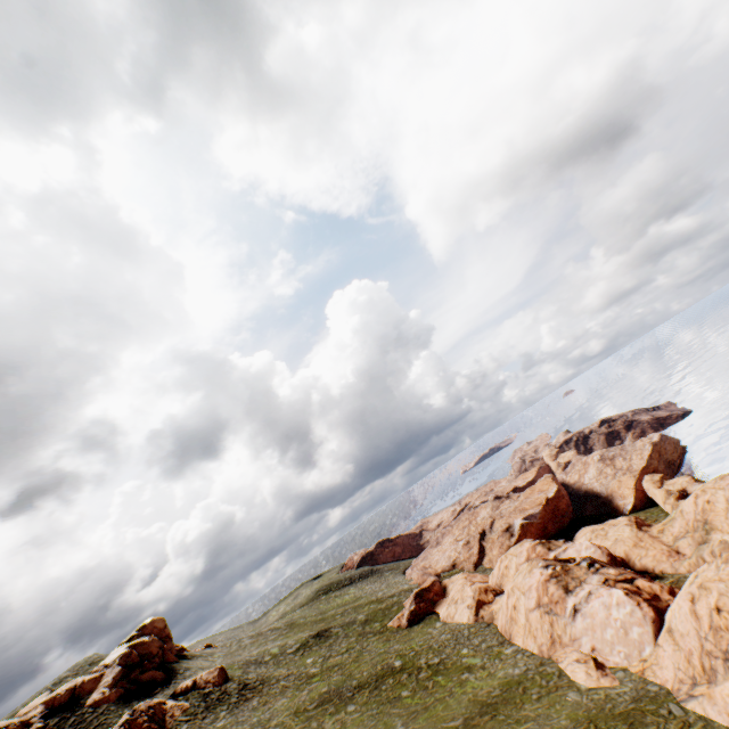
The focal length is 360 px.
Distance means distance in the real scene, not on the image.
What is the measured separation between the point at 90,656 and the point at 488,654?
50.9 meters

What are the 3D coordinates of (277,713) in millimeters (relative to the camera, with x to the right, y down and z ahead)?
(-8330, 33374, 34844)

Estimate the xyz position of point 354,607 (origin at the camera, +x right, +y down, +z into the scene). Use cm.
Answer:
(-174, 4362, 6538)

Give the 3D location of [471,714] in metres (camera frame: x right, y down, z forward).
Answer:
(7.38, 24.28, 25.27)

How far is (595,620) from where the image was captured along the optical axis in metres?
29.2

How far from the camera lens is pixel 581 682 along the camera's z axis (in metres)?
26.0

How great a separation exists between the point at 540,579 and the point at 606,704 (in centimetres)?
1293

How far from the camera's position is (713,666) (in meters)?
21.0

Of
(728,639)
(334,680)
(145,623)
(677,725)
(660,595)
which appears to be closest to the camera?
(677,725)

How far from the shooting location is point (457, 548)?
250 ft

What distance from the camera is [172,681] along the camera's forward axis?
44969 mm

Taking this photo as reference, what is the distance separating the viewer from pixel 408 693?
32.0 m

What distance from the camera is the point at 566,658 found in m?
29.1

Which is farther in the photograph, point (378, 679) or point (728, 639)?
point (378, 679)

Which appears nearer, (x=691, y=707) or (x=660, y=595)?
(x=691, y=707)

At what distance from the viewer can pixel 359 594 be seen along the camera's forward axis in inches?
2948

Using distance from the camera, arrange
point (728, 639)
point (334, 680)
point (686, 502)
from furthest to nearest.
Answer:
point (686, 502) → point (334, 680) → point (728, 639)

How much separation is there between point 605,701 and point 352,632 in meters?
38.6

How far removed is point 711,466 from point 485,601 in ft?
188

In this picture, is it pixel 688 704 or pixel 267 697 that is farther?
pixel 267 697

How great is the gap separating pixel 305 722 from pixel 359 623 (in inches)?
1007

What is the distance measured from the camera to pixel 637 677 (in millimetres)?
24859

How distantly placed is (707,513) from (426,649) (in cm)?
3671
